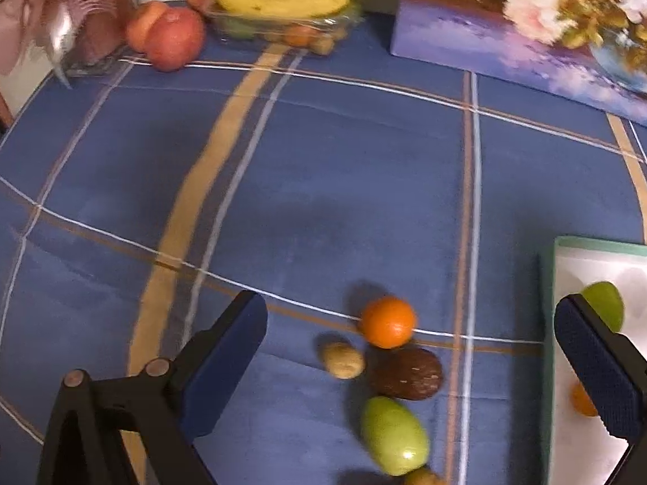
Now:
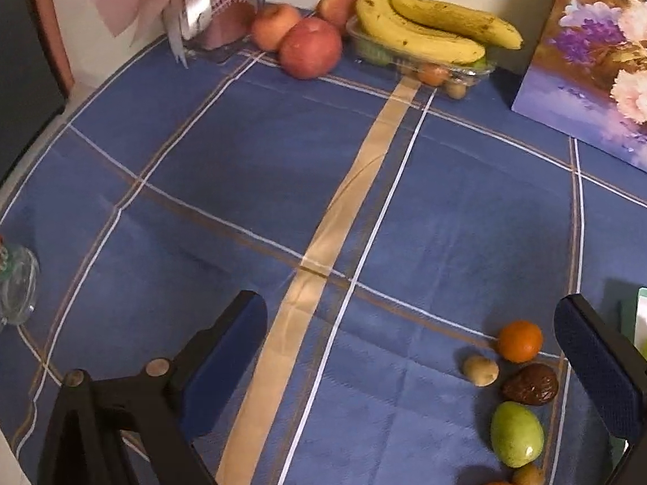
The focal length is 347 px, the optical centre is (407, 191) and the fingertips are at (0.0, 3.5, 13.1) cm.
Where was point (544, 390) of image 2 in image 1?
[425, 381]
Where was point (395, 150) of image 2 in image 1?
[250, 122]
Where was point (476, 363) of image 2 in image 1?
[330, 352]
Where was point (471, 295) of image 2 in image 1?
[332, 270]
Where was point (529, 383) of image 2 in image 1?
[404, 373]
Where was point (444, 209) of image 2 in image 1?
[301, 177]
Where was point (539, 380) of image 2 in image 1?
[417, 369]
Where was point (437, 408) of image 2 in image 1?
[300, 404]
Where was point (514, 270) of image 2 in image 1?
[385, 234]
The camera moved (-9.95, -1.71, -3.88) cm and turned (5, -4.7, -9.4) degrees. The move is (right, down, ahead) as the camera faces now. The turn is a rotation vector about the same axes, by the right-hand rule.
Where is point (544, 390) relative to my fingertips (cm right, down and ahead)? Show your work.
Match in image 1: (425, 381)
Lens distortion: too large to triangulate
Depth ≈ 21.5 cm
Right of the camera ≈ 10.3 cm
Down from the camera ≈ 15.0 cm
Offset = (right, down, depth) - fingertips = (10.3, 15.0, 21.5) - (0.0, 3.5, 13.1) = (10.3, 11.5, 8.4) cm
Between the fingers? no
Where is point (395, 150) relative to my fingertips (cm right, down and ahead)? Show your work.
Match in image 1: (250, 122)
Lens distortion: too large to triangulate
Depth ≈ 35.2 cm
Right of the camera = (x - centre x) × depth / focal length = (395 - 407) × 35.2 / 347 = -1.2 cm
Down from the camera = (y - centre y) × depth / focal length = (150 - 191) × 35.2 / 347 = -4.2 cm
Offset = (right, down, depth) - fingertips = (-1.2, -4.2, 35.2) - (0.0, 3.5, 13.1) = (-1.2, -7.7, 22.1) cm
Between the fingers? no
